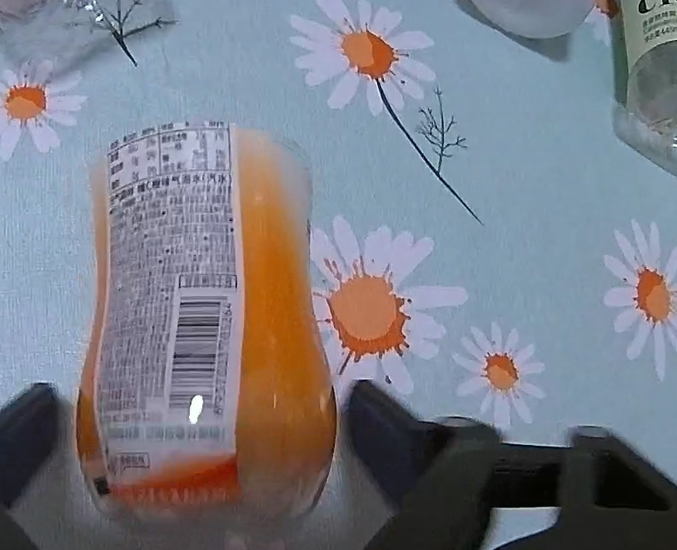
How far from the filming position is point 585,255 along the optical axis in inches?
9.07

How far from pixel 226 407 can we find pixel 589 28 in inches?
10.82

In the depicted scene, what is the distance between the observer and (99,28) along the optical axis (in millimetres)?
196

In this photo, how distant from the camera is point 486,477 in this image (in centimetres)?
9.0

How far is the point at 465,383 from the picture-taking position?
0.20m

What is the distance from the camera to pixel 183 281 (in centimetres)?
11.8

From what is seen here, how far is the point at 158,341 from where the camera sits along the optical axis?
0.11 m

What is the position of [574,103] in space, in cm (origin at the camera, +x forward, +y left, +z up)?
(25.8, -10.9, 7.4)

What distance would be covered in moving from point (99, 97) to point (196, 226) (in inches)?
3.76

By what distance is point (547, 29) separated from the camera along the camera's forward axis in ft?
0.81

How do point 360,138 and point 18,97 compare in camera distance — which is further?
point 360,138

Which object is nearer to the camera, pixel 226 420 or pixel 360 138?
pixel 226 420

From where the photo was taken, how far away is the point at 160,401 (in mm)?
110

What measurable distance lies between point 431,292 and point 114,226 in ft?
0.36

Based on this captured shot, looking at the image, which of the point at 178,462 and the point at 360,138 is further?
the point at 360,138

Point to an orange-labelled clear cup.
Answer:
(208, 308)

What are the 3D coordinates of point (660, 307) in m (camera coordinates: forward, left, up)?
(0.237, -0.137, -0.014)

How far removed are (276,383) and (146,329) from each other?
0.03 meters
